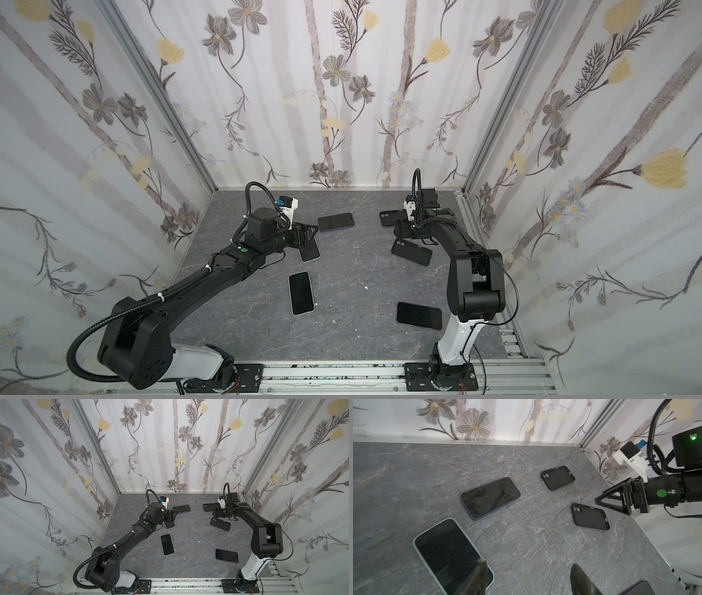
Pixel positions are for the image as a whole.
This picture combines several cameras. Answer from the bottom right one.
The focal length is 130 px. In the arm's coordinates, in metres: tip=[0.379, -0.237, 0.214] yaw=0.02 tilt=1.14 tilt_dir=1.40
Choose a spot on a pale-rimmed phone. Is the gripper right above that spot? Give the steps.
Pale-rimmed phone: at (450, 554)
Going straight down, the gripper lands at: (486, 587)
Gap right in the picture ≈ -0.073 m
Gap up in the picture ≈ 0.046 m
Picture right, in the arm's axes = (cos(yaw), sin(yaw)) = (cos(0.02), sin(0.02)) = (1.000, 0.020)
Picture up, in the arm's axes = (-sin(yaw), cos(yaw)) = (-0.020, 1.000)
Move = gap right × picture right + gap up × picture up = -0.073 × (1.000, 0.020) + 0.046 × (-0.020, 1.000) = (-0.074, 0.045) m
Target = tip + move = (0.379, -0.237) + (-0.074, 0.045) = (0.305, -0.192) m
Distance to move = √((-0.074)² + 0.045²) = 0.087 m
Lined up (within 0.02 m)? 0.087 ≥ 0.02, so no
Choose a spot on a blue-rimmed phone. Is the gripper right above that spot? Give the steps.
Blue-rimmed phone: at (490, 498)
Going straight down, the gripper lands at: (486, 587)
Gap right in the picture ≈ -0.021 m, ignoring height (the point only appears right of the landing spot because of the viewpoint)
Gap up in the picture ≈ 0.177 m
Picture right, in the arm's axes = (cos(yaw), sin(yaw)) = (cos(0.02), sin(0.02)) = (1.000, 0.020)
Picture up, in the arm's axes = (-sin(yaw), cos(yaw)) = (-0.020, 1.000)
Move = gap right × picture right + gap up × picture up = -0.021 × (1.000, 0.020) + 0.177 × (-0.020, 1.000) = (-0.025, 0.177) m
Target = tip + move = (0.379, -0.237) + (-0.025, 0.177) = (0.354, -0.060) m
Distance to move = √((-0.025)² + 0.177²) = 0.179 m
Lined up (within 0.02 m)? 0.179 ≥ 0.02, so no
